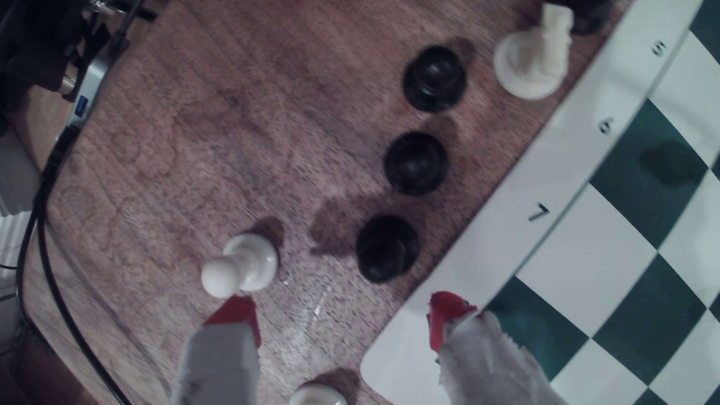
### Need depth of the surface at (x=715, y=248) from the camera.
roughly 131 millimetres

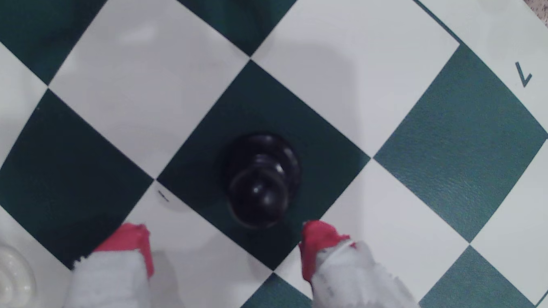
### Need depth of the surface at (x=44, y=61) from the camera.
roughly 115 millimetres

